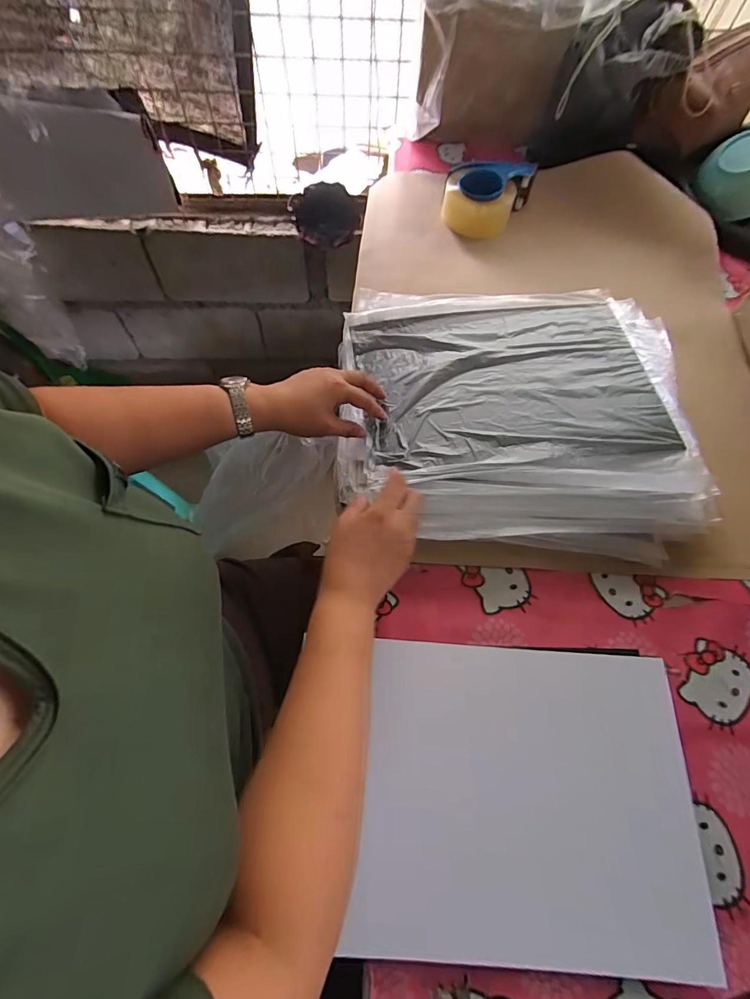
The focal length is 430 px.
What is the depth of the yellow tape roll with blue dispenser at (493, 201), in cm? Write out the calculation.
Edges: (443, 192), (528, 192)
Actual size: about 15.0 cm
Apparent size = 528 - 443 = 85 px
Depth = focal length * actual size / apparent size = 430 * 15.0 / 85 = 75.9 cm
